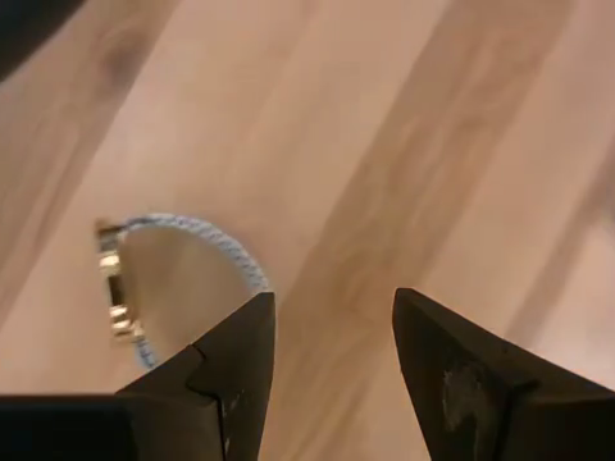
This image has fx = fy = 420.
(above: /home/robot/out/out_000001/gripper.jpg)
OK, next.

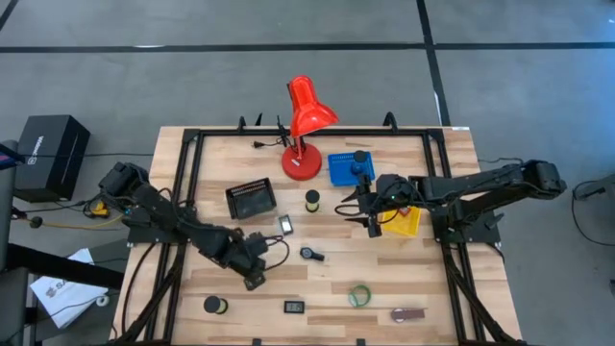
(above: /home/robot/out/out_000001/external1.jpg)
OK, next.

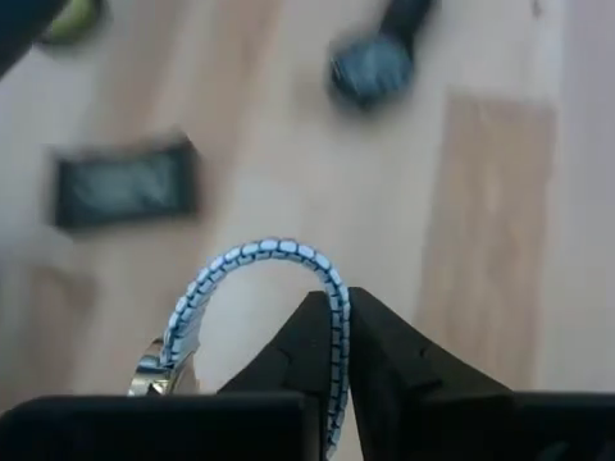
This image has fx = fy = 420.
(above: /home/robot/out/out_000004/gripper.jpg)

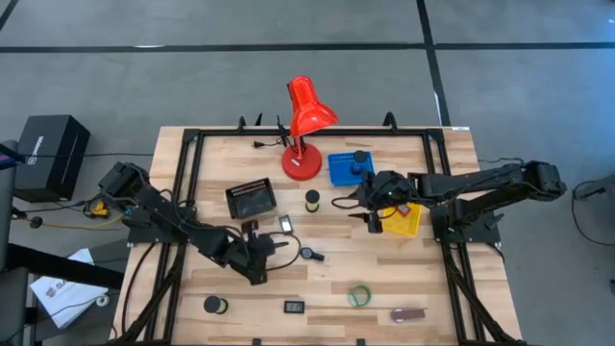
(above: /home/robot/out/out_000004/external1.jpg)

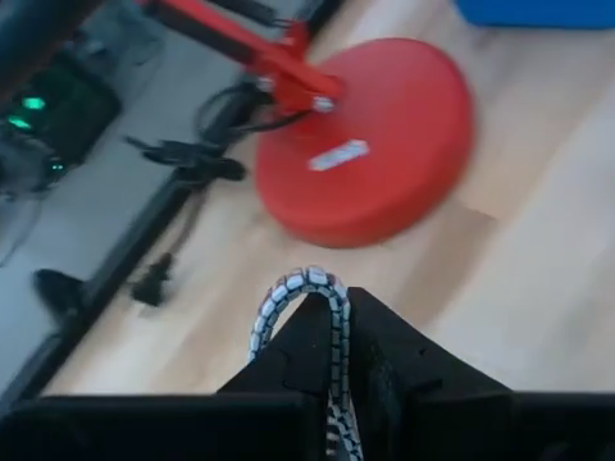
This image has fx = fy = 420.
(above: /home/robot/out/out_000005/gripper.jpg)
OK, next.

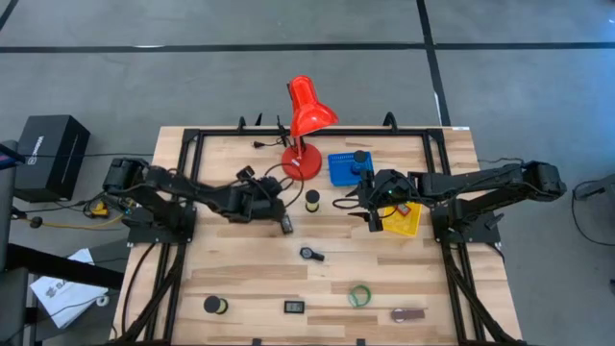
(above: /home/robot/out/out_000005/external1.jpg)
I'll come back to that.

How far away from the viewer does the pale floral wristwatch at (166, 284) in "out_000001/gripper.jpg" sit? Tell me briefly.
It's 6.1 inches away.
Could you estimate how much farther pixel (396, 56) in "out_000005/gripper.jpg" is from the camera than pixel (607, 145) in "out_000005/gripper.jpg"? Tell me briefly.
Depth difference is 2.4 inches.
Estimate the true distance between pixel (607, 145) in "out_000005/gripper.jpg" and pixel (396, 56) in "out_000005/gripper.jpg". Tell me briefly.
I'd say 5.0 inches.
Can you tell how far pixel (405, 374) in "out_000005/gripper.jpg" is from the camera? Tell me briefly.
That's 2.5 inches.
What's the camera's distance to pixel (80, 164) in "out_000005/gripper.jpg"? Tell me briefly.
About 75.4 inches.
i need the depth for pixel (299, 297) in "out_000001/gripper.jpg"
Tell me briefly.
It's roughly 6.4 inches from the lens.
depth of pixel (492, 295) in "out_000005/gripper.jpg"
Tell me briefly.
Roughly 7.8 inches.
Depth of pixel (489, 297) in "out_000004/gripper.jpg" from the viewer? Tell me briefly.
6.5 inches.
